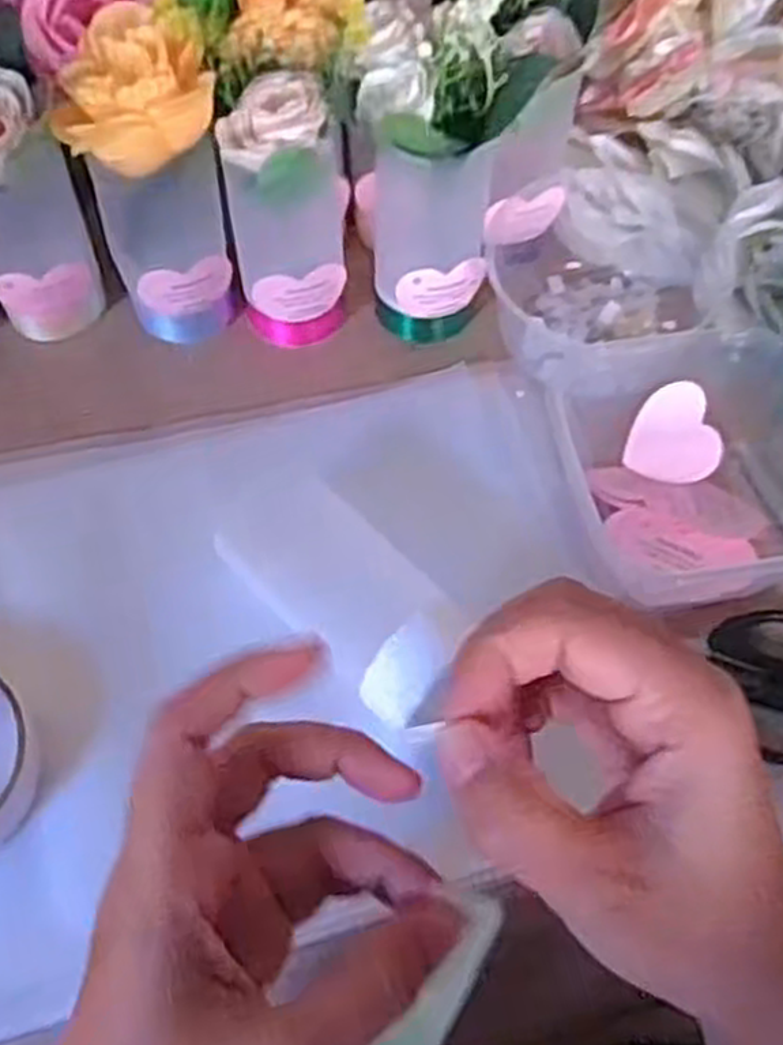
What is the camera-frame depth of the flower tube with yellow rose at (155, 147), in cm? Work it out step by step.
Edges: (126, 1), (161, 342)
Actual size across the view ~ 15.7 cm
Size in pixels = sqrt((161 - 126)**2 + (342 - 1)**2) = 343 px
Focal length ~ 1040 px
Distance = focal length * actual size / size in pixels = 1040 * 15.7 / 343 = 47.6 cm
